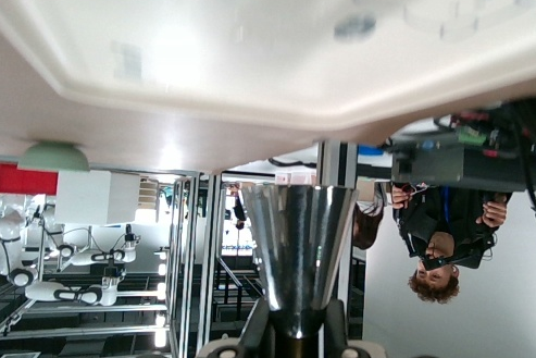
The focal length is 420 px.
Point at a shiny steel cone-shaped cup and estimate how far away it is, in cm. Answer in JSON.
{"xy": [301, 223], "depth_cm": 12.7}
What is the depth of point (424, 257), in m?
1.995
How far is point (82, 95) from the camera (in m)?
0.311
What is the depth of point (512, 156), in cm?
50.3
